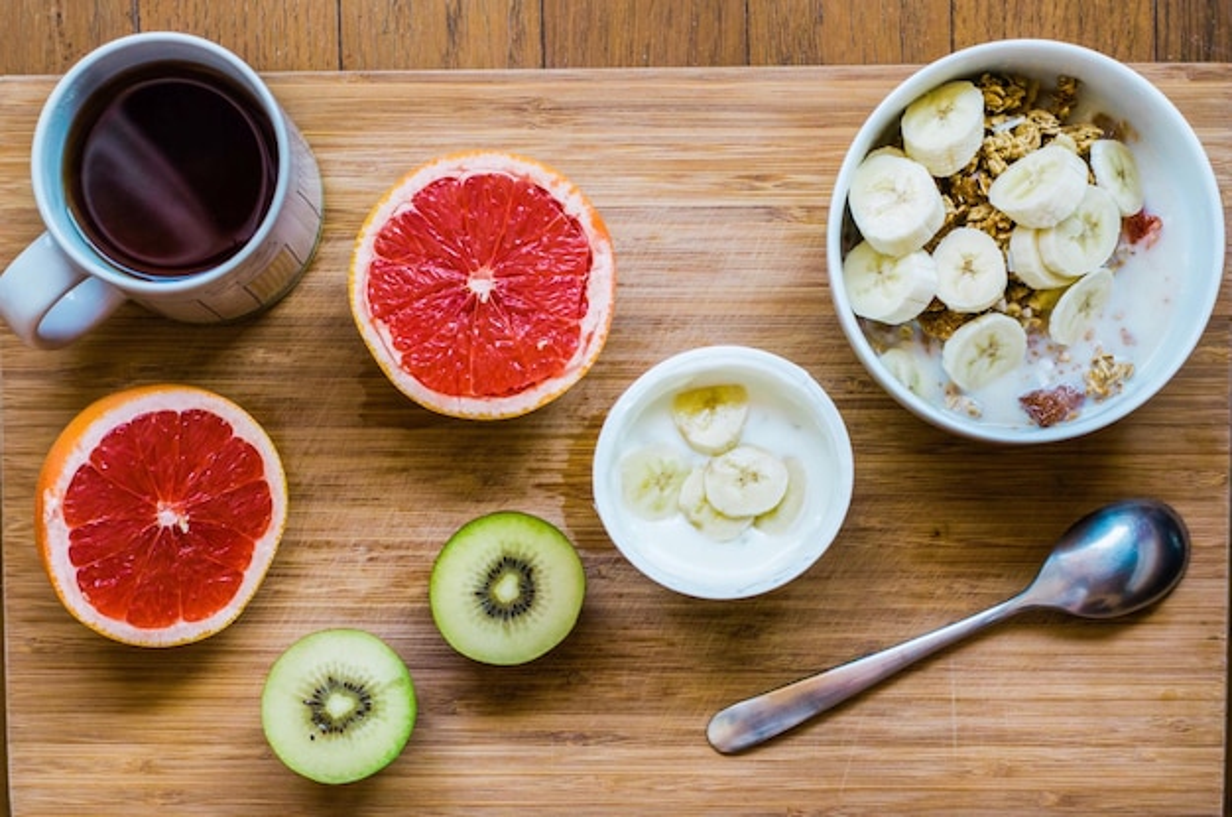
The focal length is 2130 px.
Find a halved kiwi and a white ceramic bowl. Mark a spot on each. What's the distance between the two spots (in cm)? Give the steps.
Halved kiwi: at (506, 587), depth: about 73.1 cm
White ceramic bowl: at (1166, 197), depth: about 72.5 cm
Gap across the image: about 26.1 cm
Depth gap = 73.1 - 72.5 = 0.6 cm
Straight-line distance = sqrt(gap across the image^2 + depth gap^2) = sqrt(26.1^2 + 0.6^2) = 26.1 cm
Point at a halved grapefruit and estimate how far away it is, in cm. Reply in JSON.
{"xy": [483, 284], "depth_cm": 70.9}
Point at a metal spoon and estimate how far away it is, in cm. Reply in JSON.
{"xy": [1065, 583], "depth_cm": 74.7}
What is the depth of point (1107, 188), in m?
0.715
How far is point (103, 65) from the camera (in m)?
0.692
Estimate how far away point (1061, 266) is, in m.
0.710
